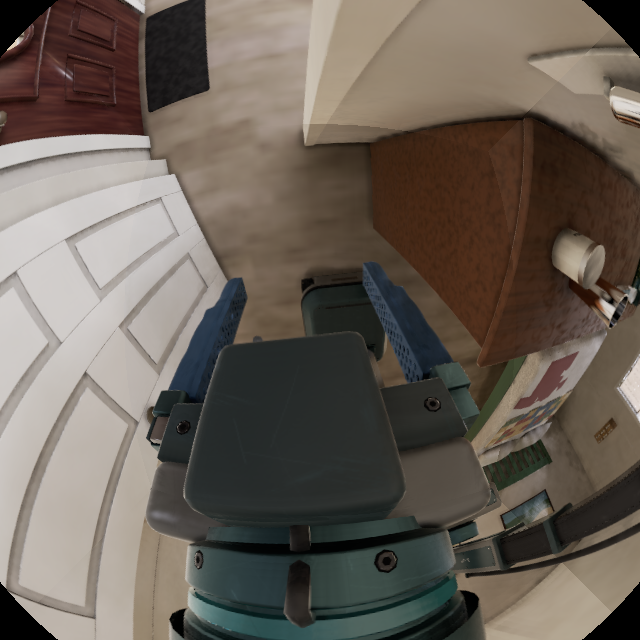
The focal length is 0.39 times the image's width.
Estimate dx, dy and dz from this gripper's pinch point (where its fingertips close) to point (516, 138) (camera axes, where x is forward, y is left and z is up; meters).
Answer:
(0.057, -0.313, 0.252)

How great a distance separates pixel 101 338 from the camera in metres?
0.470

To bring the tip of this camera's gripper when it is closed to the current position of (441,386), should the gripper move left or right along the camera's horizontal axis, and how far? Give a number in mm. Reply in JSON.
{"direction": "right", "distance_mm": 45}

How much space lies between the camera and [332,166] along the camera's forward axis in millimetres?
1061

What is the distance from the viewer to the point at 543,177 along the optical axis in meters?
0.216

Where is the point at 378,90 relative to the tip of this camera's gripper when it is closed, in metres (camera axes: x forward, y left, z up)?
(0.064, -0.091, 0.284)

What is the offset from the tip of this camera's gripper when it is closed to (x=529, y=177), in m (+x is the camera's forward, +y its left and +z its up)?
(0.056, -0.308, 0.175)

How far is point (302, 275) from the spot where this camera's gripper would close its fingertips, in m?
1.255

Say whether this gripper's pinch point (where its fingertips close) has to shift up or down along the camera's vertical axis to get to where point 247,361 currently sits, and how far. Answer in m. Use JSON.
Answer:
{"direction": "down", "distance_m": 0.035}

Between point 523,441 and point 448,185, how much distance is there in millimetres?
3345

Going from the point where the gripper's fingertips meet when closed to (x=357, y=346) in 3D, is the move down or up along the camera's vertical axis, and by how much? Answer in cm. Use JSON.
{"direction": "down", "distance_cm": 3.2}

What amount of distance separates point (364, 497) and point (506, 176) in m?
0.471

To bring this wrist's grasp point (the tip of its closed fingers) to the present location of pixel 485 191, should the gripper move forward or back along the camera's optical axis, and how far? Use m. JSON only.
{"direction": "forward", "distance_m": 0.181}

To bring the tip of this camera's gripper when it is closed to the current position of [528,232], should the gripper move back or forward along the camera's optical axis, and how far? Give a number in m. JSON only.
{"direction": "forward", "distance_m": 0.103}

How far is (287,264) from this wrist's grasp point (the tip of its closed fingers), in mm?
1230

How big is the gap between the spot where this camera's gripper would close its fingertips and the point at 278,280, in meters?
1.274

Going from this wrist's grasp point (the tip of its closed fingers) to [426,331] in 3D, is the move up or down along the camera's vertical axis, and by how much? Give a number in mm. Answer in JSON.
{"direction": "down", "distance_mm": 32}

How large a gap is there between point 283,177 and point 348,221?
0.407 m

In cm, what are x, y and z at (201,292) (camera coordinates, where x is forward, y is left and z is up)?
(106.7, 55.2, 12.8)

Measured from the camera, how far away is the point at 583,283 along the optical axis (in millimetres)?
235
